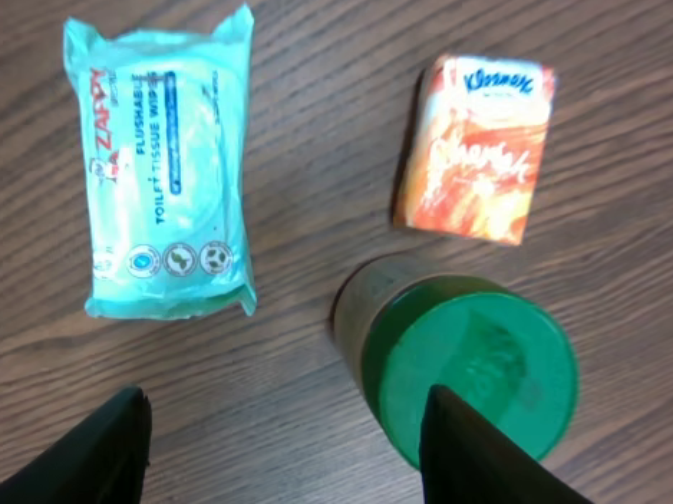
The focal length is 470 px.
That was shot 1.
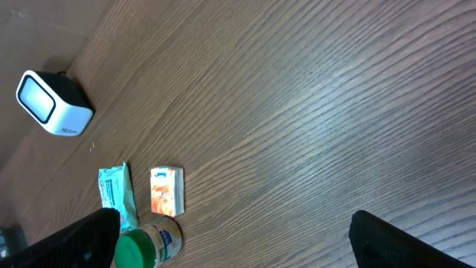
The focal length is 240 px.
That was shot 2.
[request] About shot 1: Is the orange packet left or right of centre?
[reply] Right.
